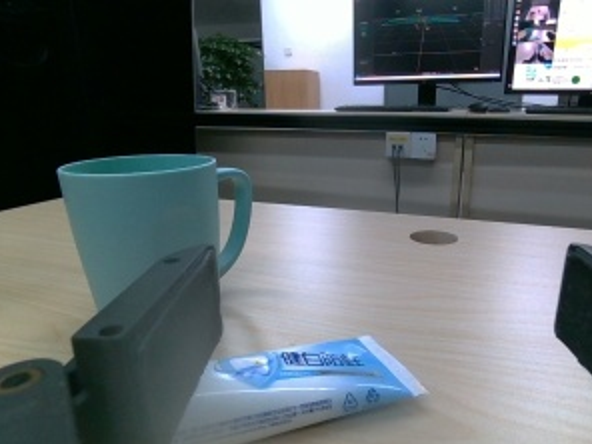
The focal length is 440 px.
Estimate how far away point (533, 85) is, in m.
1.591
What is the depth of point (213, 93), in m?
2.094
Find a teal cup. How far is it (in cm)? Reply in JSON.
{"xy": [141, 199], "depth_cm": 22.6}
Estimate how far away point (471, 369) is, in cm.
23.3
